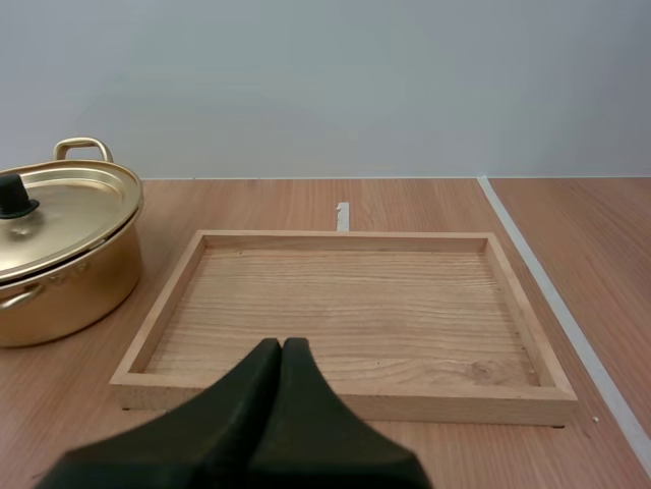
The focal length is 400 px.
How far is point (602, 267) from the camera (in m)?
0.331
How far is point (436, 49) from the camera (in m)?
0.383
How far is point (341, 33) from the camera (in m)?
0.378
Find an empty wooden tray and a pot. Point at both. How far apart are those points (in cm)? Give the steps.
Empty wooden tray: pixel (346, 305), depth ~ 29.3 cm
Pot: pixel (62, 256), depth ~ 24.2 cm
Difference in the image plane ~ 18.2 cm
Depth difference = 29.3 - 24.2 = 5.1 cm
Distance = sqrt(difference in the image plane**2 + depth difference**2) = sqrt(18.2**2 + 5.1**2) = 18.9 cm
